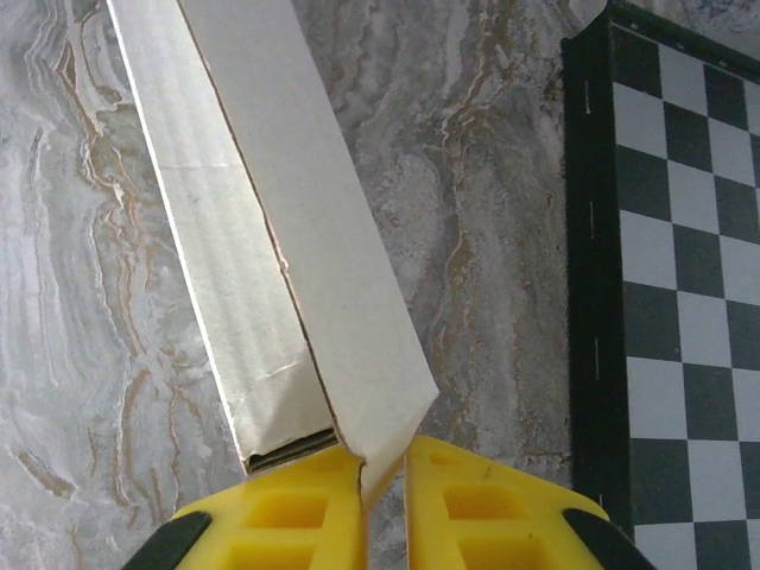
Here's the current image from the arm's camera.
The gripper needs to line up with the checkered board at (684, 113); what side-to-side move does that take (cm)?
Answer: Just about 18.9 cm right.
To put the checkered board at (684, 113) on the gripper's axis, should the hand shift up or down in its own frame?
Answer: Shift up.
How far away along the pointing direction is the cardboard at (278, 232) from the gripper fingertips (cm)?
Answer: 0.8 cm forward.
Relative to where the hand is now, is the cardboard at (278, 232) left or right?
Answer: Left!
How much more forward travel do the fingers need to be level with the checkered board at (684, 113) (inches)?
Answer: Looks like 9.2 in.
